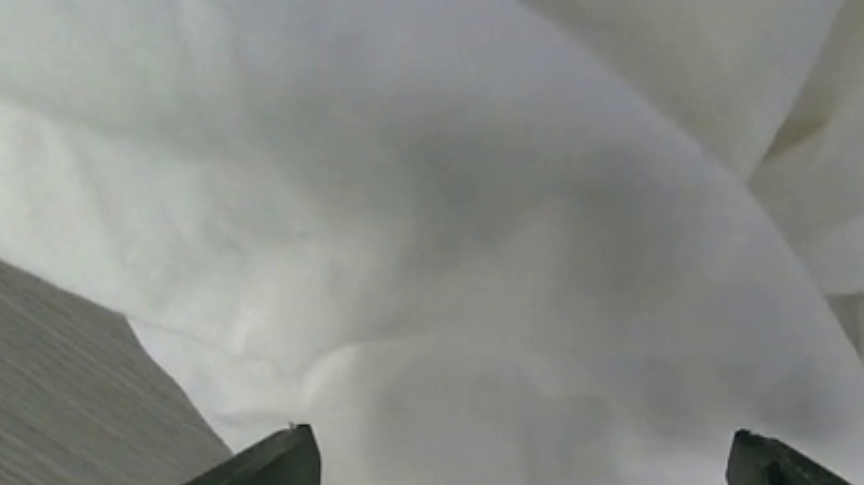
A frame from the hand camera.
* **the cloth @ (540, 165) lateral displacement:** 3 millimetres to the right
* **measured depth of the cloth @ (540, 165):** 143 millimetres
